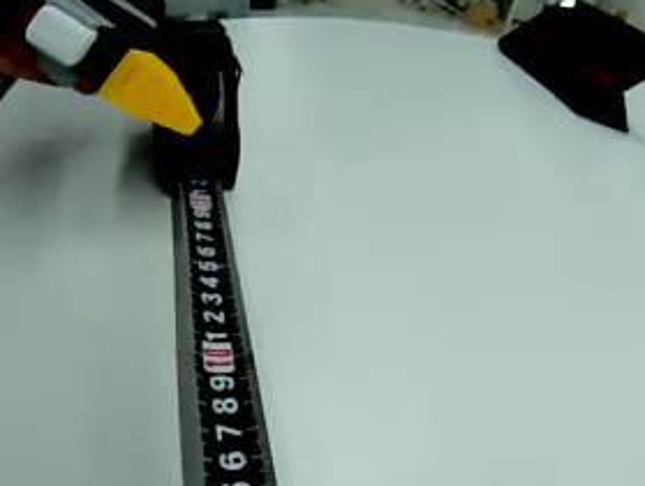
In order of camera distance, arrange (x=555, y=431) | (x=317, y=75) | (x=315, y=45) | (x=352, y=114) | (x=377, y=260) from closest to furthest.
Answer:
(x=555, y=431), (x=377, y=260), (x=352, y=114), (x=317, y=75), (x=315, y=45)

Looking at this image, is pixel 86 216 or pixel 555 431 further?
pixel 86 216

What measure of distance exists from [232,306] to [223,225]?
50 millimetres

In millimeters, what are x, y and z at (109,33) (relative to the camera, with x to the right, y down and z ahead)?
(-90, -102, 196)

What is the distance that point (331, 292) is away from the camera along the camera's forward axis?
0.206 meters

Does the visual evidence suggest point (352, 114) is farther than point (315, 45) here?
No

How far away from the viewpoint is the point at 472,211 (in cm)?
27.1

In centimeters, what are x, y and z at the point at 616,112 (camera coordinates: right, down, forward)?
(31.7, -16.4, 45.7)

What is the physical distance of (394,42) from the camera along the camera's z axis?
52.9cm

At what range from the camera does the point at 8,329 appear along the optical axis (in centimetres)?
17.3

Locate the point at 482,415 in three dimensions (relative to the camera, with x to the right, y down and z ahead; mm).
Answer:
(61, 61, 168)

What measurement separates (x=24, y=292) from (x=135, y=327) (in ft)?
0.200

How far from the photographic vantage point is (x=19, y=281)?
0.640ft

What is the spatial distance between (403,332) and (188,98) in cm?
14.3

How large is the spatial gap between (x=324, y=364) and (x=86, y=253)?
12.4 centimetres

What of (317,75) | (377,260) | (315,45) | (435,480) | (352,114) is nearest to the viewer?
(435,480)

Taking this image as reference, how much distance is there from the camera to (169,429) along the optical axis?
14.9cm

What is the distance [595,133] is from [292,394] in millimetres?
427

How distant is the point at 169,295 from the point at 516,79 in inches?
18.51

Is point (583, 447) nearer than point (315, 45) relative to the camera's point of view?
Yes

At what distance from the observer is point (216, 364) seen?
15.7 cm

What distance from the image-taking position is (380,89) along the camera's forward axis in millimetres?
400

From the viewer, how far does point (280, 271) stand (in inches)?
8.36
